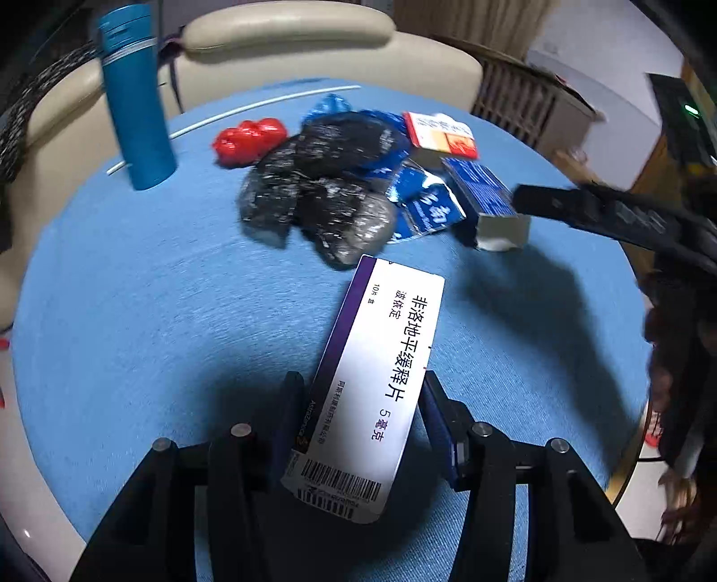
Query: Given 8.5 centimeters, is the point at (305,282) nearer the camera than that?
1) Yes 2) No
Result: 2)
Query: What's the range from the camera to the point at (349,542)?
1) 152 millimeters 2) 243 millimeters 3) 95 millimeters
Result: 3)
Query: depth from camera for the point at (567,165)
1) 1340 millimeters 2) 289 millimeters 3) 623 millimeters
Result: 1)
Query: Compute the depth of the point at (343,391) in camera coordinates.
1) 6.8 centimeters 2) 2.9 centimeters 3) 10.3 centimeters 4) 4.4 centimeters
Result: 3)
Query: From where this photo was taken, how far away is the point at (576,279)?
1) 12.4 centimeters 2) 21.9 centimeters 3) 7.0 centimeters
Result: 2)
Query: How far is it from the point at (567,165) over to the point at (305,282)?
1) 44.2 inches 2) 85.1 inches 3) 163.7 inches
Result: 2)
